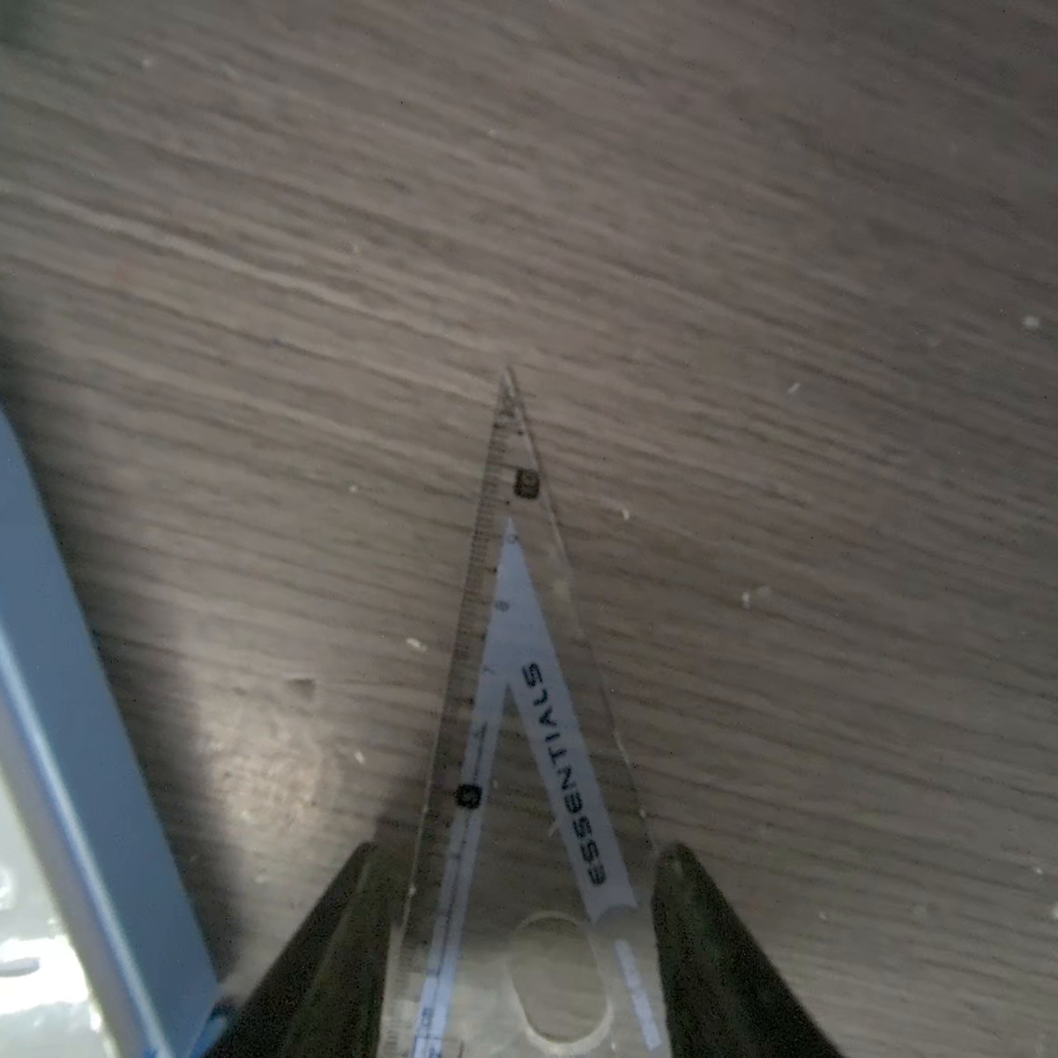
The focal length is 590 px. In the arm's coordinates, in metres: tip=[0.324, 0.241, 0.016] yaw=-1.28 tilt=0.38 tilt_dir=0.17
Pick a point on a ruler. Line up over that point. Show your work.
Ruler: at (525, 967)
Going straight down, the gripper lands at: (542, 853)
Error right in the image ≈ -0.003 m
Error up in the image ≈ -0.019 m
Image right, in the arm's axes = (cos(yaw), sin(yaw)) = (cos(-1.28), sin(-1.28)) = (0.287, -0.958)
Image up, in the arm's axes = (-sin(yaw), cos(yaw)) = (0.958, 0.287)
Move = error right × image right + error up × image up = -0.003 × (0.287, -0.958) + (-0.019) × (0.958, 0.287) = (-0.019, -0.003) m
New position = tip + move = (0.324, 0.241) + (-0.019, -0.003) = (0.305, 0.238) m
Length of the move = √((-0.019)² + (-0.003)²) = 0.019 m
Lined up already (within 0.02 m)? 0.019 < 0.02, so yes
